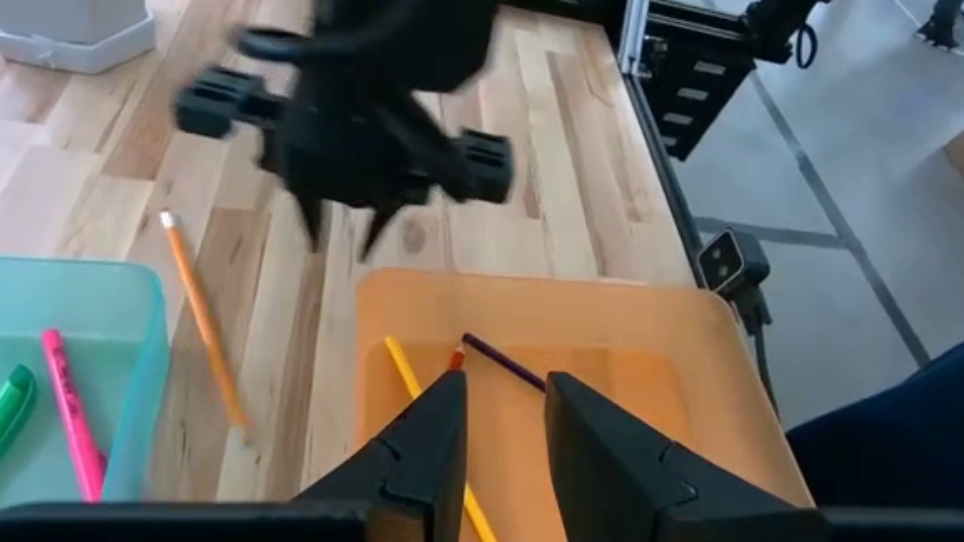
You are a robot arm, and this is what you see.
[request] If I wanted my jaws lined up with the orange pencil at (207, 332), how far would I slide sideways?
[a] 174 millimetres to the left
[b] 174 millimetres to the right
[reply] [a]
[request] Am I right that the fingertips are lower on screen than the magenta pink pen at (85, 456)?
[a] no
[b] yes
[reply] [a]
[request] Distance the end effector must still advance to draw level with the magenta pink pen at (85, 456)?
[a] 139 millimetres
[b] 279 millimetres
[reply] [a]
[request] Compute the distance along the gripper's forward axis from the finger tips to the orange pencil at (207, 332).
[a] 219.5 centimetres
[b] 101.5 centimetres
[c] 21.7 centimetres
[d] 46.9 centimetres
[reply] [c]
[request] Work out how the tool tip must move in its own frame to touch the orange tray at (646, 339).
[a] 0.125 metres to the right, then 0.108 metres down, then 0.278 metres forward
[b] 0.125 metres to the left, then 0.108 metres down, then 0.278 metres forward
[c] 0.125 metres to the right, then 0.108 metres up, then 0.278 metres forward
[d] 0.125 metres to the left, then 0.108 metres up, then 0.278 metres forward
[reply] [a]
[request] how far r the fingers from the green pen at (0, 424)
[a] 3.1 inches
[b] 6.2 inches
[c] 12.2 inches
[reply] [c]
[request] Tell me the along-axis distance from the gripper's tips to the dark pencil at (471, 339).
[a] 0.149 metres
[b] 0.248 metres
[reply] [b]
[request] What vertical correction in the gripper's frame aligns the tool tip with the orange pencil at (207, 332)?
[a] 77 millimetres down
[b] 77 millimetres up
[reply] [a]
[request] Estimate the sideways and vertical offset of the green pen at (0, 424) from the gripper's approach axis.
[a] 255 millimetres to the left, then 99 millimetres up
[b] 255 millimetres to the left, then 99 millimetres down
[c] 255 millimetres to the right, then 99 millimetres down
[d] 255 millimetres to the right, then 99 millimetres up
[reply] [b]
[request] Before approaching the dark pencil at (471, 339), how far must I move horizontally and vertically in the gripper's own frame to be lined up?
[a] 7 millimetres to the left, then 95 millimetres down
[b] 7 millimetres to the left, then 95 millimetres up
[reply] [a]
